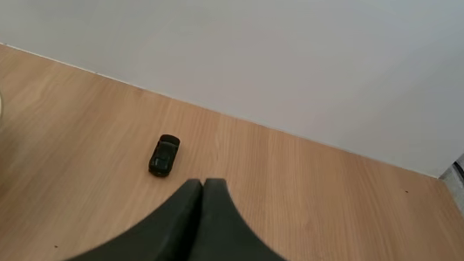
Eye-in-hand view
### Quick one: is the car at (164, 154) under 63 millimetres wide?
Yes

